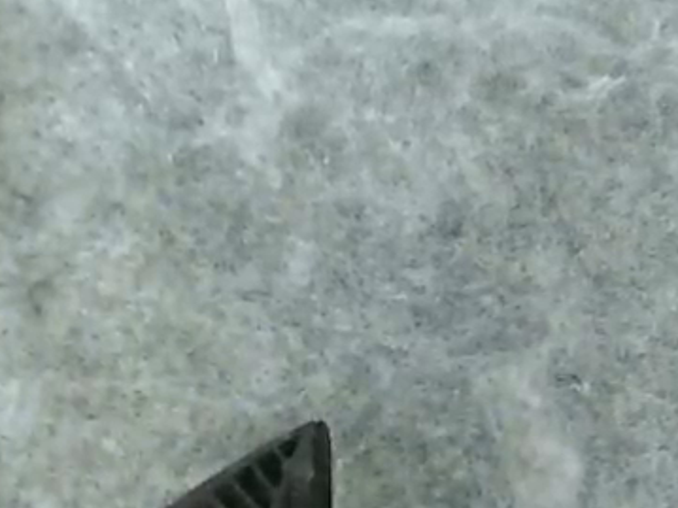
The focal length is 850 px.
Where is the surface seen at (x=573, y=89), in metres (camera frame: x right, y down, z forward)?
(0.044, -0.031, 0.162)

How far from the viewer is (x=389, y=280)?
0.483ft

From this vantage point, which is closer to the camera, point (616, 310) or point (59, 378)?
point (59, 378)

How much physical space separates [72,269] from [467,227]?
6.7 cm

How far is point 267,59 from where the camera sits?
151mm

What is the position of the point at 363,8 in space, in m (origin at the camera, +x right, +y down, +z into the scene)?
(0.005, -0.044, 0.156)

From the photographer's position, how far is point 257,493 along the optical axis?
114 mm

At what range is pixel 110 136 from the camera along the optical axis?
143 millimetres

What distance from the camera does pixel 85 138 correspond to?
142mm

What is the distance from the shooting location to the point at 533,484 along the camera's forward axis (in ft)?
0.48

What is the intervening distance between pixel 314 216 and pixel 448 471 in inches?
1.94

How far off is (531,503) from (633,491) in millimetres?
20

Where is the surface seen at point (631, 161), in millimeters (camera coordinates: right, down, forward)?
(56, -18, 162)

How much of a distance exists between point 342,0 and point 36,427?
0.09 meters

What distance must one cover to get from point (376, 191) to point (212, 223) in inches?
1.14

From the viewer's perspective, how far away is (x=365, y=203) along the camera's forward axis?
14.9 cm

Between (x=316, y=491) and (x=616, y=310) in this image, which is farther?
(x=616, y=310)

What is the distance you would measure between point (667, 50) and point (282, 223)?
3.34 inches

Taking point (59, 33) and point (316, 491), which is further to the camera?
point (59, 33)

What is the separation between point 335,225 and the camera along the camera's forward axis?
147mm

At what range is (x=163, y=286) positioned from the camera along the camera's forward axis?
13.9 cm
